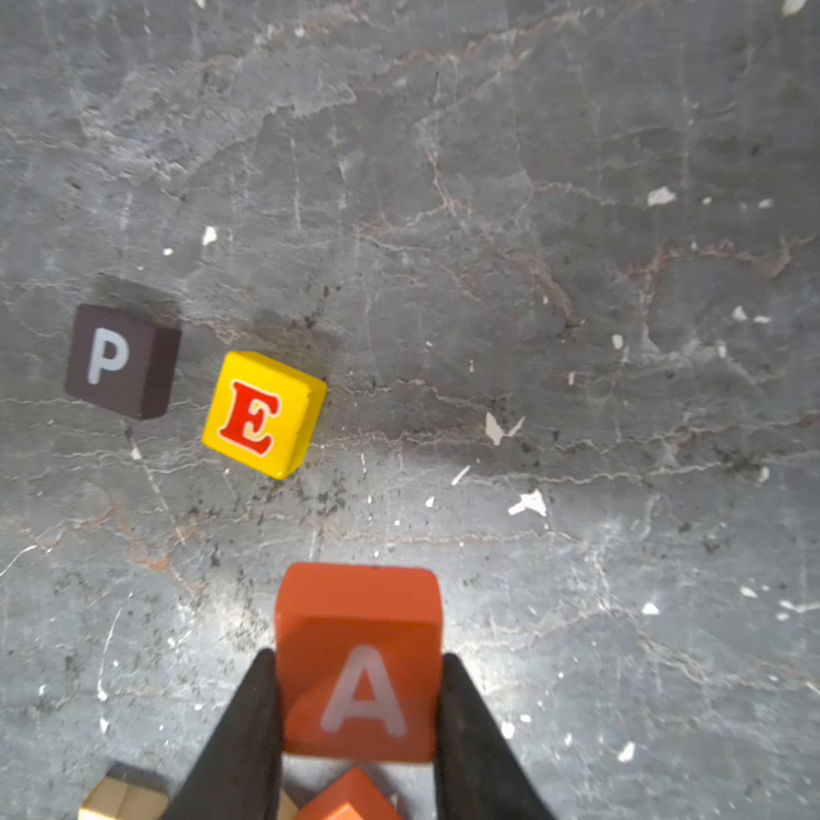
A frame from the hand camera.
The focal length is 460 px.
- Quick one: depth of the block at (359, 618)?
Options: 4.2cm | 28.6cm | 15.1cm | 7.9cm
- 7.9cm
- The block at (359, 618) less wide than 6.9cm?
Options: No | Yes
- Yes
